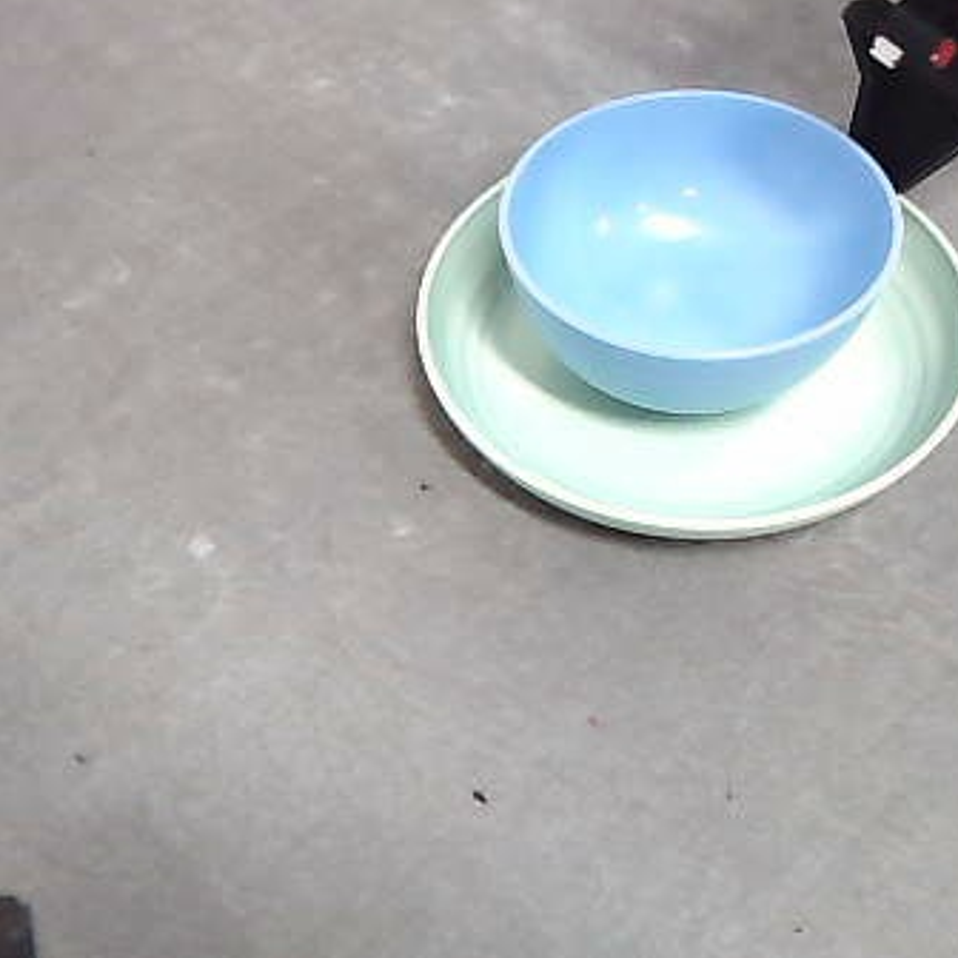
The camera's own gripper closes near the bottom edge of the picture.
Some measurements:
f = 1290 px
In the left-right direction, how far is the bowl located at <702, 240> from the fingers in mm? -> 70 to the right
To aim straight at the bowl located at <702, 240>, how far up or down in the end effector's frame should the gripper travel in mm? -> 32 up
How much approach distance remains between the fingertips and the bowl located at <702, 240> in mm? -> 409
What forward distance along the gripper's axis separates the fingertips from the green plate located at <791, 463> in mm? -> 327
Test item: indicate whether the green plate located at <791, 463> is located left or right of the gripper. -> right
